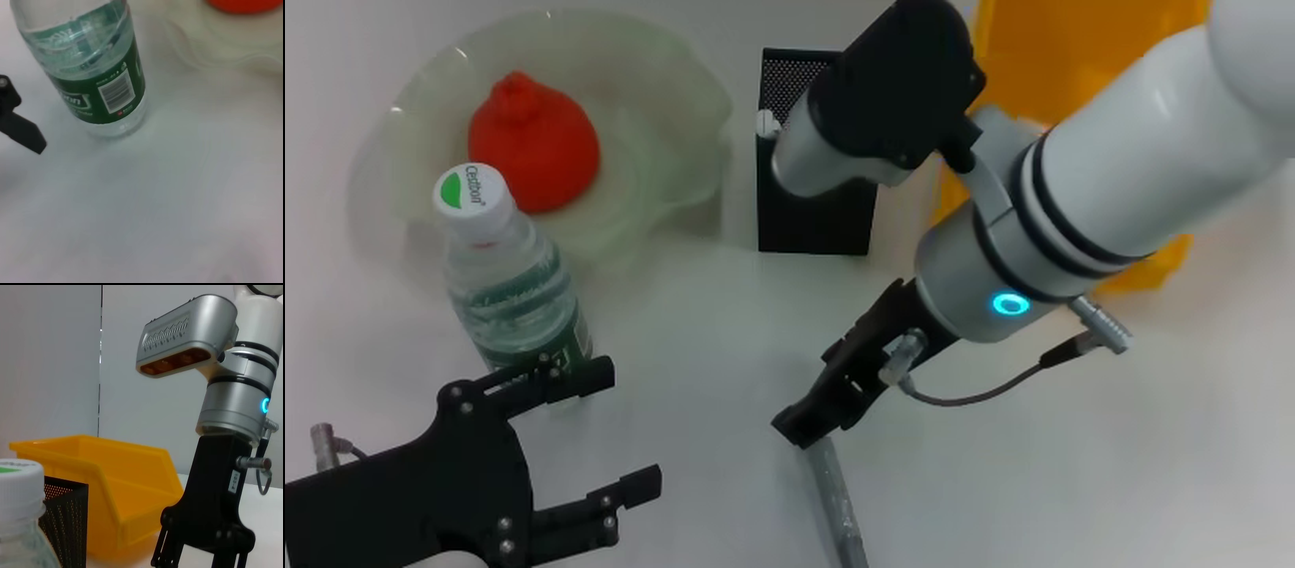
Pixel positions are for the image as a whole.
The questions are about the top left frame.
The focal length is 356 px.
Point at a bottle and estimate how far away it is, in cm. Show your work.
Pixel: (105, 77)
Opposite edges: (44, 72), (138, 52)
Size in pixels = √((138 - 44)² + (72 - 52)²) = 96 px
Real size ≈ 5.5 cm
Depth = focal length · real size / size in pixels = 356 · 5.5 / 96 = 20.4 cm
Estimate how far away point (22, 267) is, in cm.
23.8
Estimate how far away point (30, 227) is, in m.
0.25
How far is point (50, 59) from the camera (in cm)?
18.2
